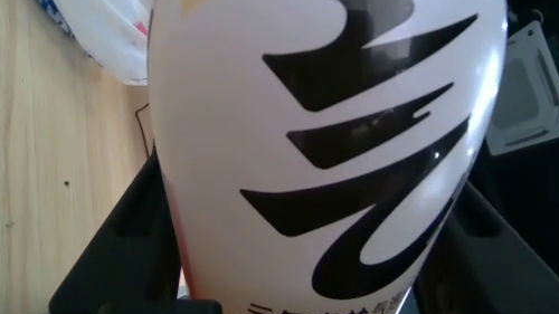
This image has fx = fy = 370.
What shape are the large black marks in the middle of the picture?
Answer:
They are thick, curving strokes with tapered ends, like brush lettering.
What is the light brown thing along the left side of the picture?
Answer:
A wood-grain surface
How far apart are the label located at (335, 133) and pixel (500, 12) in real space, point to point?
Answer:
0.036 m
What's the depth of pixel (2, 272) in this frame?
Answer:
0.140 m
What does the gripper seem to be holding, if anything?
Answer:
It seems to be holding a white cup-like container with bold black writing between its dark fingers.
